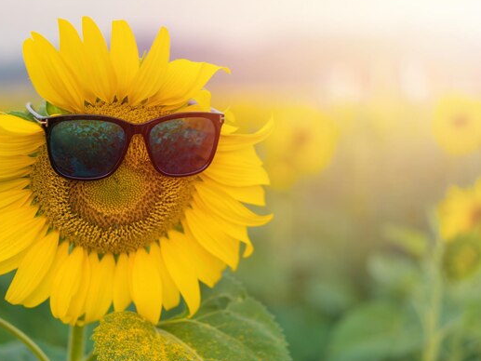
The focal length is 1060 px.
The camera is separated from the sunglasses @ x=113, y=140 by 84 cm.
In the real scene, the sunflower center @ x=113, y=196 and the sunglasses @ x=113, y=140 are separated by 6 cm, point to point.
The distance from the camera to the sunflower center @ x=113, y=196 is 89 cm.
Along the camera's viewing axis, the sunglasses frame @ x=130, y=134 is 84 cm out.
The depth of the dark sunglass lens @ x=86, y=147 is 84 cm.
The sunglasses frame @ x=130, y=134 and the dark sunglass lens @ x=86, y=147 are 4 cm apart.
